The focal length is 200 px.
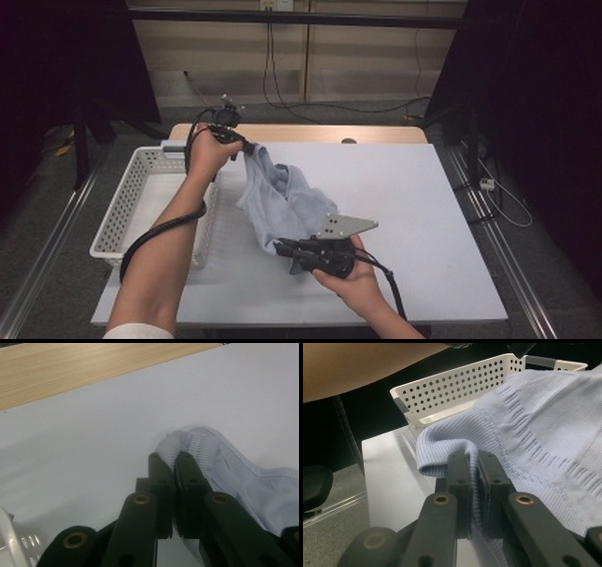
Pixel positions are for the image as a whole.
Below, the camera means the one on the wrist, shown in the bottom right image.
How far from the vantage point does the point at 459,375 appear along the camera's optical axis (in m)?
0.446

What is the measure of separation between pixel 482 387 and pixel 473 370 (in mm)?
47

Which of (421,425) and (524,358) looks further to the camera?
(524,358)

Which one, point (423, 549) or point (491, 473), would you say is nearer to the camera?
point (423, 549)

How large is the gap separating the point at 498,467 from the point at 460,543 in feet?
0.482

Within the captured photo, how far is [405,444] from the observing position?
1.277 ft

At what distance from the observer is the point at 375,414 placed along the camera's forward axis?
127.8cm

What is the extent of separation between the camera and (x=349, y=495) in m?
1.432

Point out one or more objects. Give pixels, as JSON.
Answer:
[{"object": "knit", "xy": [553, 436]}]

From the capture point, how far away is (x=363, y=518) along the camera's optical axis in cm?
123.8

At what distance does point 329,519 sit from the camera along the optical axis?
1281 mm

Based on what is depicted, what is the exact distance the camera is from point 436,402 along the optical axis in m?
0.454

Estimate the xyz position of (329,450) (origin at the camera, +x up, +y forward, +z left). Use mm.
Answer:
(29, 1402, 856)

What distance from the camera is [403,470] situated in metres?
0.326

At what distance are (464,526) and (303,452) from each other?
1.603 m

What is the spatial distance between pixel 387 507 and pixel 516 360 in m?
0.409

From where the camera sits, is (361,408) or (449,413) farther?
(361,408)

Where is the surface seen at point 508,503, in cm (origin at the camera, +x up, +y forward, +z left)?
(-1.7, 7.1, -2.0)
